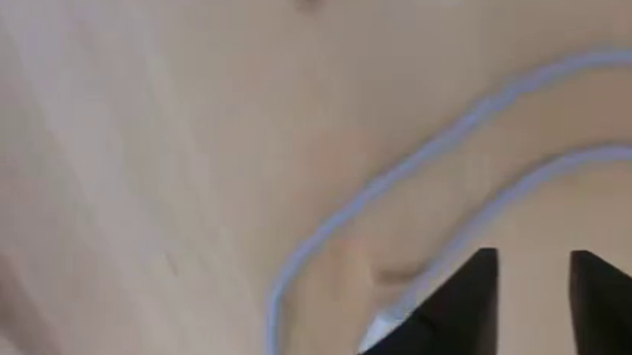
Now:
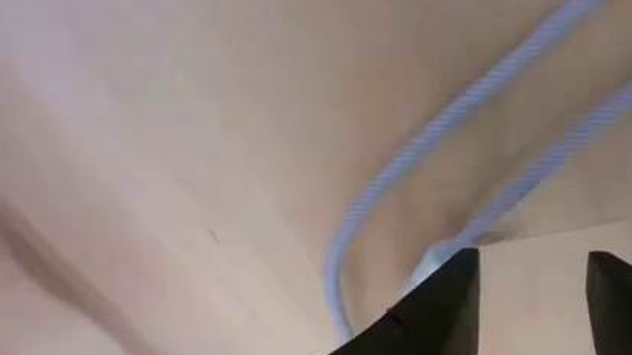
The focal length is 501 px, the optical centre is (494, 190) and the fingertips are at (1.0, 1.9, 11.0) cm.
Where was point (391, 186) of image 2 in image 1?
[337, 230]
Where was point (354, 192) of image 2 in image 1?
[302, 235]
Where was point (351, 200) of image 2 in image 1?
[299, 240]
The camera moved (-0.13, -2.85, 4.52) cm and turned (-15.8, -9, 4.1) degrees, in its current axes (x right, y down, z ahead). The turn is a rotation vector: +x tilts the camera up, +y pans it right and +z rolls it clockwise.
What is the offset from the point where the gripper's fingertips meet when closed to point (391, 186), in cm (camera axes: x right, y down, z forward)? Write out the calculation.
Same point in image 1: (337, 230)
Lens distortion: small
With the camera's turn undone = (337, 230) rotated by (15.8, 9, -4.1) degrees = (417, 100)
Shift in y = 100 - 186 = -86 px
Pixels from centre = 100 - 190 = -90 px
Depth = (focal length * move down - pixels from centre * move ahead) / shift = (501 * (-2.85) - (-90) * 4.52) / (-86) = (-1427.85 - (-406.8)) / (-86) = -1021.05 / (-86) = 11.9 cm
Right of the camera = (x - centre x) * depth / focal length = (391 - 494) * 11.9 / 501 = -2.4 cm
Down from the camera = (y - centre y) * depth / focal length = (186 - 190) * 11.9 / 501 = -0.1 cm
From the fingertips = (right, down, depth) - fingertips = (-2.4, -0.1, 11.9) - (1.0, 1.9, 11.0) = (-3.4, -2.0, 0.9) cm
Is that point where the fingertips would close? no
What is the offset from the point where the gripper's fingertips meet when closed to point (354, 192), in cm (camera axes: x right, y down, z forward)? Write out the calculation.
Same point in image 1: (302, 235)
Lens distortion: small
With the camera's turn undone = (302, 235) rotated by (15.8, 9, -4.1) degrees = (385, 107)
Shift in y = 107 - 192 = -85 px
Pixels from centre = 107 - 190 = -83 px
Depth = (focal length * move down - pixels from centre * move ahead) / shift = (501 * (-2.85) - (-83) * 4.52) / (-85) = (-1427.85 - (-375.16)) / (-85) = -1052.69 / (-85) = 12.4 cm
Right of the camera = (x - centre x) * depth / focal length = (354 - 494) * 12.4 / 501 = -3.5 cm
Down from the camera = (y - centre y) * depth / focal length = (192 - 190) * 12.4 / 501 = 0.0 cm
From the fingertips = (right, down, depth) - fingertips = (-3.5, 0.0, 12.4) - (1.0, 1.9, 11.0) = (-4.5, -1.9, 1.4) cm
Is that point where the fingertips would close? no
